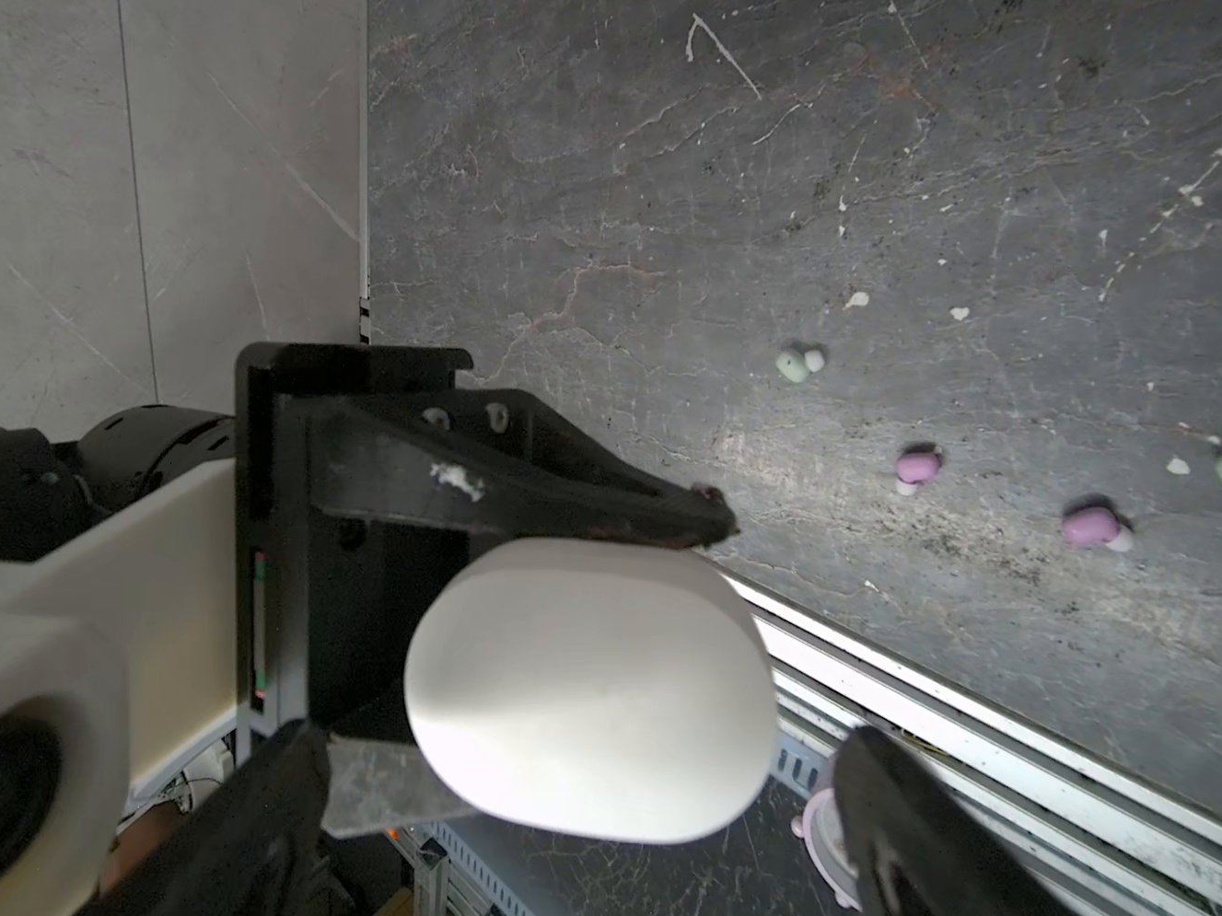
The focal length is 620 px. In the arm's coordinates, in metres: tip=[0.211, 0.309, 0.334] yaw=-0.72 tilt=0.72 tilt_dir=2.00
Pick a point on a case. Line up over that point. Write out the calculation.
Case: pixel (588, 686)
Going straight down, the gripper lands at: (582, 748)
Gap right in the picture ≈ 0.000 m
Gap up in the picture ≈ 0.009 m
Picture right, in the arm's axes = (cos(yaw), sin(yaw)) = (cos(-0.72), sin(-0.72)) = (0.752, -0.659)
Picture up, in the arm's axes = (-sin(yaw), cos(yaw)) = (0.659, 0.752)
Move = gap right × picture right + gap up × picture up = 0.000 × (0.752, -0.659) + 0.009 × (0.659, 0.752) = (0.006, 0.007) m
Target = tip + move = (0.211, 0.309) + (0.006, 0.007) = (0.217, 0.316) m
Length of the move = √(0.006² + 0.007²) = 0.009 m
Already lined up (within 0.02 m)? 0.009 < 0.02, so yes
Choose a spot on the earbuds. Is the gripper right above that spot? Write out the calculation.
Earbuds: pixel (1088, 527)
Going straight down, the gripper lands at: (582, 748)
Gap right in the picture ≈ 0.070 m
Gap up in the picture ≈ -0.048 m (measured in the arm's xy plane; from this camera angle, the point appears above the landing spot)
Picture right, in the arm's axes = (cos(yaw), sin(yaw)) = (cos(-0.72), sin(-0.72)) = (0.752, -0.659)
Picture up, in the arm's axes = (-sin(yaw), cos(yaw)) = (0.659, 0.752)
Move = gap right × picture right + gap up × picture up = 0.070 × (0.752, -0.659) + (-0.048) × (0.659, 0.752) = (0.021, -0.082) m
Target = tip + move = (0.211, 0.309) + (0.021, -0.082) = (0.232, 0.227) m
Length of the move = √(0.021² + (-0.082)²) = 0.085 m
Lined up (within 0.02 m)? 0.085 ≥ 0.02, so no
